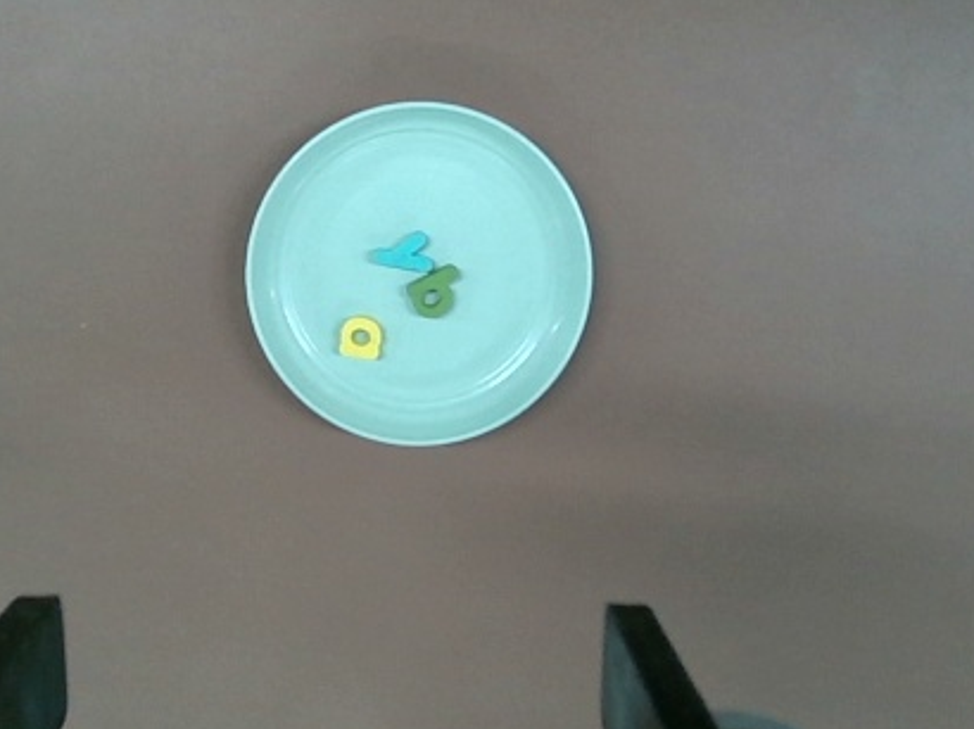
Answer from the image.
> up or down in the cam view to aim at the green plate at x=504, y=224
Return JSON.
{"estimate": "up"}
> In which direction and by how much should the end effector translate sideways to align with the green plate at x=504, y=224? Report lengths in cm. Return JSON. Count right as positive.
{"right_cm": 7.4}
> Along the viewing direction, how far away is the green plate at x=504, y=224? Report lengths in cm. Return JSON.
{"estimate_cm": 53.8}
